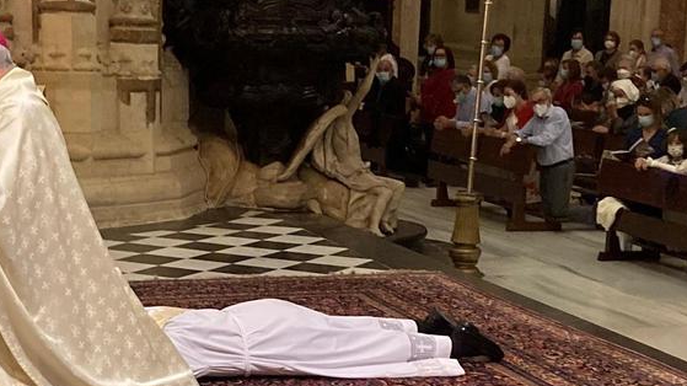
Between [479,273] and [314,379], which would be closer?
[314,379]

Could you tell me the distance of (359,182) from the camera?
30.2ft

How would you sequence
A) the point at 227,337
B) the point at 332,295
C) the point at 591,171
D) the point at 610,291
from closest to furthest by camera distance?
the point at 227,337, the point at 332,295, the point at 610,291, the point at 591,171

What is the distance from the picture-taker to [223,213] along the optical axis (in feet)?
29.5

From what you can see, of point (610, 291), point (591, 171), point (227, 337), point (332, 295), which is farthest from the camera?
point (591, 171)

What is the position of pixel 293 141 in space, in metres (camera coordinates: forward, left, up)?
(9.44, 0.40, 0.40)

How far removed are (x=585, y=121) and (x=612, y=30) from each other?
5048mm

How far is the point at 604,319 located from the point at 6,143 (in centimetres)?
456

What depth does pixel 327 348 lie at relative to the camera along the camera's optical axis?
16.4ft

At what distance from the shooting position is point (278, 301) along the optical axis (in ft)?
16.5

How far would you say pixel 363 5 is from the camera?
9.35m

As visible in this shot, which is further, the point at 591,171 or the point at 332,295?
the point at 591,171

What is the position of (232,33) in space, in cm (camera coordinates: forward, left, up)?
(865, 81, 117)

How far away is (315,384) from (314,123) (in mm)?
4616

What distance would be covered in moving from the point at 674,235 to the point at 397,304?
2.83 m

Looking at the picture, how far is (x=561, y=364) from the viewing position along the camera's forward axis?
5.46 metres

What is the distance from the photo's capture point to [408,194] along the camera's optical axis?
1198cm

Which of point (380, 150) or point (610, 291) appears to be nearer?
point (610, 291)

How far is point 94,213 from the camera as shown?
8101 millimetres

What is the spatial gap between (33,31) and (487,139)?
4342mm

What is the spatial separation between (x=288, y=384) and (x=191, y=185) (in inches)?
167

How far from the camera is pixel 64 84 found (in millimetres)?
8281

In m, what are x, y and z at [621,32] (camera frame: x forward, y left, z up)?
(17.81, -4.05, 2.36)
